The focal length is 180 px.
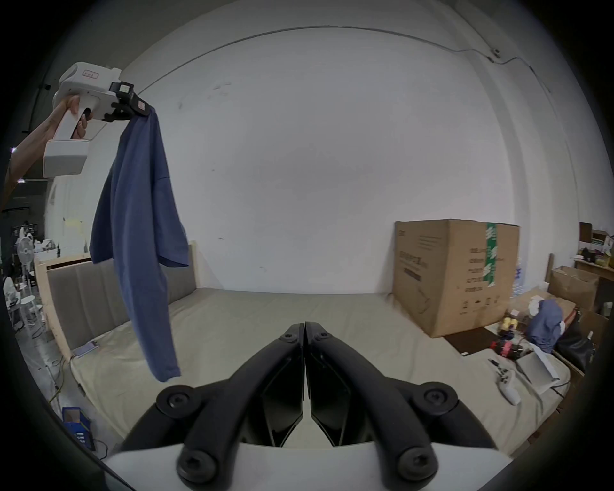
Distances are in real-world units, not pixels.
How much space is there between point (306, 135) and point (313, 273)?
3.196ft

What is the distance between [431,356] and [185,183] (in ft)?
6.307

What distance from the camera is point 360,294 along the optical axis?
1.162 meters

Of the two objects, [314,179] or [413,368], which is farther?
[314,179]

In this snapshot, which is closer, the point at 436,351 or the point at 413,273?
the point at 436,351

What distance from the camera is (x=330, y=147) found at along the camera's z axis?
1126mm

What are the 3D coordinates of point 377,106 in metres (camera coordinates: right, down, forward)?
(0.533, -1.052, 1.045)

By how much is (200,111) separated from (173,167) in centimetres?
59.1

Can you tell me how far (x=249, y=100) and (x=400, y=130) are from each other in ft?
4.007

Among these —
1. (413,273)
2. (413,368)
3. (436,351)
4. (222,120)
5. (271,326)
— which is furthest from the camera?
(222,120)

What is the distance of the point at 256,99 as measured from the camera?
3.718 feet

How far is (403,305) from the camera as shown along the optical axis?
3.090 ft

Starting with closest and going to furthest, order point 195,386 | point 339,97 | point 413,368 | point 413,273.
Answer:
point 195,386 < point 413,368 < point 413,273 < point 339,97

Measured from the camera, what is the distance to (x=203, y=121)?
1195mm

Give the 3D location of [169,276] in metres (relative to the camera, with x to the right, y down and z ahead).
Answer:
(-0.917, 0.206, 0.973)

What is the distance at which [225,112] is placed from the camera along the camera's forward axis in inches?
46.04

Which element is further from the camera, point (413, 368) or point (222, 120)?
point (222, 120)

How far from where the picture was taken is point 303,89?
3.573 ft

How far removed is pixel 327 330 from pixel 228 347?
0.428 m

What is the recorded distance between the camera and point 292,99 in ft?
3.633

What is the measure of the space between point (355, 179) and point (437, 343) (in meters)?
1.045

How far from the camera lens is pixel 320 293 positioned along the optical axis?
1.241 metres

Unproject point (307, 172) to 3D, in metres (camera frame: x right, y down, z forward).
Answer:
(0.001, -0.499, 1.163)
